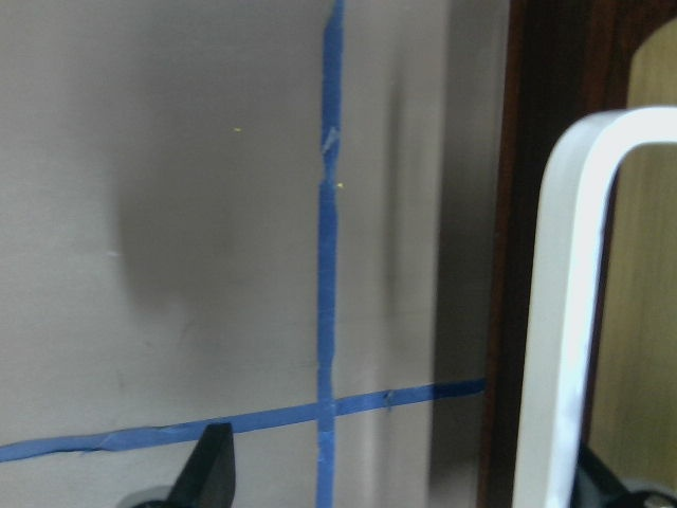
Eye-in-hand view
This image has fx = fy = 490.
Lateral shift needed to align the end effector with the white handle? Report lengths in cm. right by 6.2
